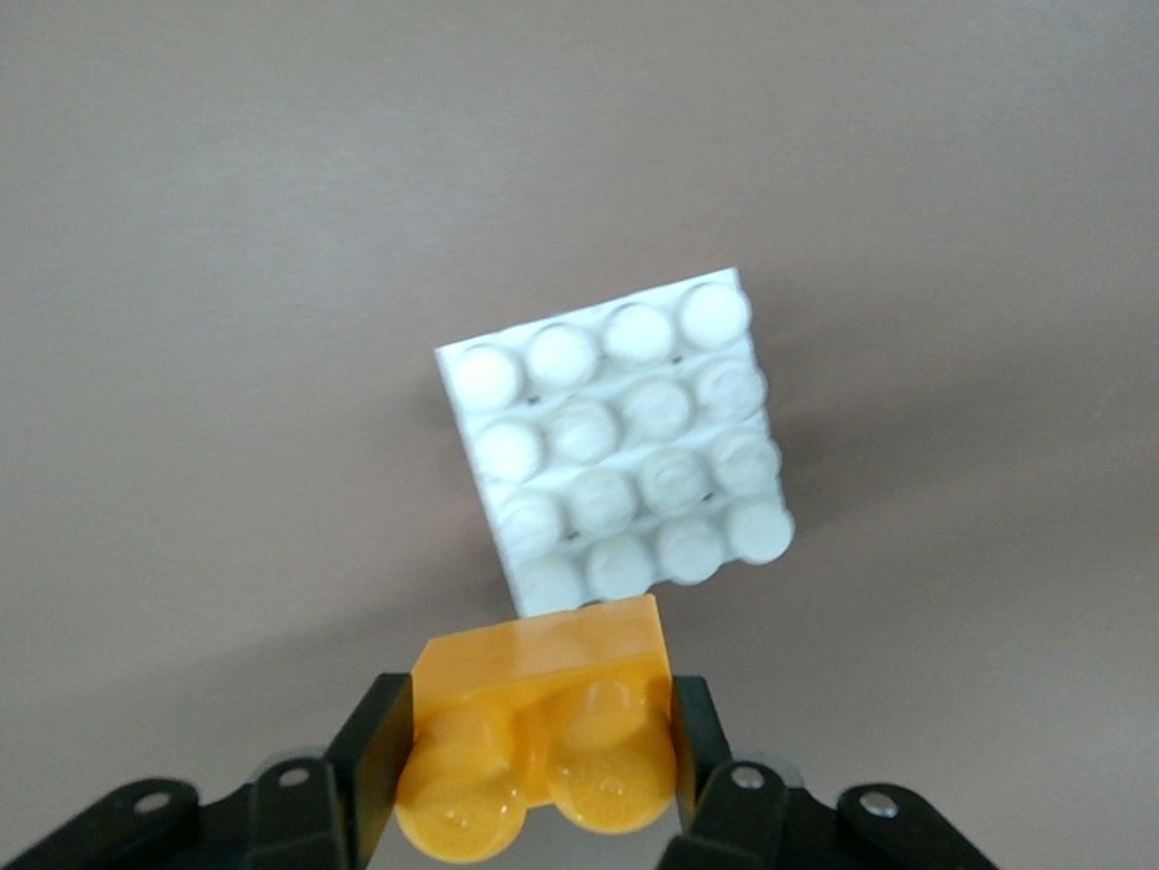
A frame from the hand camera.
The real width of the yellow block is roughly 5 cm.
